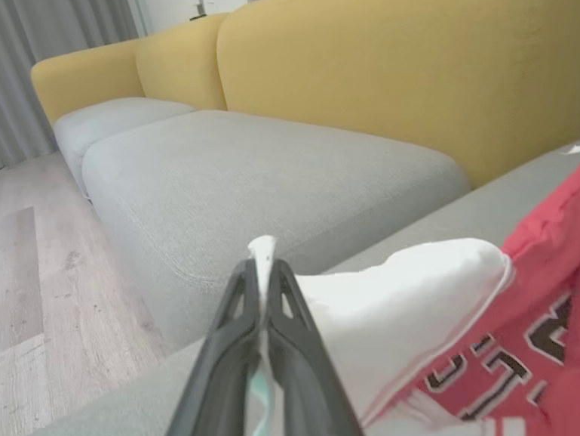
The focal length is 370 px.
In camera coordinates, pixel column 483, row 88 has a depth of 660 millimeters.
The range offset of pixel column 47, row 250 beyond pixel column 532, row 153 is 641 millimeters.
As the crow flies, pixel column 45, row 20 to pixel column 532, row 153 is 3294 millimeters.
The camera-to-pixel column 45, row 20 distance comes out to 2667 millimeters.
